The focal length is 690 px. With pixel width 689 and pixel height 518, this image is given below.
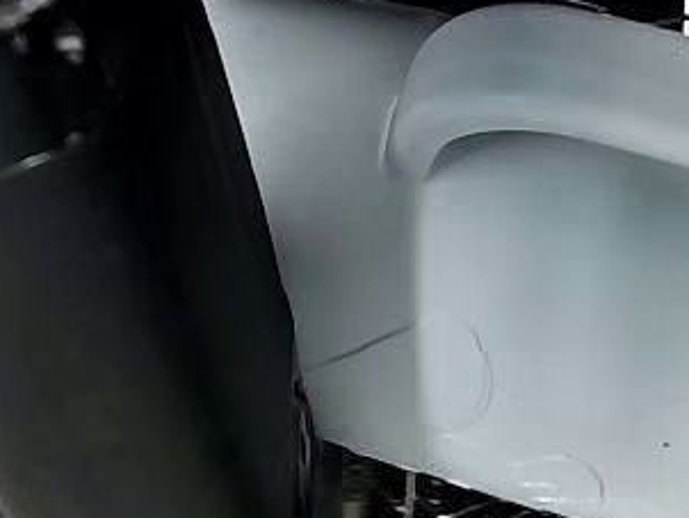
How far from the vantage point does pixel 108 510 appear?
75mm

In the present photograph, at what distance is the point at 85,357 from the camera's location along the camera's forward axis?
64 mm

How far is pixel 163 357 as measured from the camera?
66 mm

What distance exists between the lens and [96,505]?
0.075m

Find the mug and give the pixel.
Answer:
(685, 327)

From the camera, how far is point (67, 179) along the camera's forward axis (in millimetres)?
55

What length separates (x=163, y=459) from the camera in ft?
0.239

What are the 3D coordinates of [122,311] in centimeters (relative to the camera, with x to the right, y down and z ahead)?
(-2.0, 0.5, 6.2)

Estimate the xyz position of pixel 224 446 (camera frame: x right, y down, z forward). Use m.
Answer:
(-0.013, 0.020, 0.075)

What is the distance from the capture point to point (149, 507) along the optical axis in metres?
0.076

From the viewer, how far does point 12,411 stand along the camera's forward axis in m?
0.067
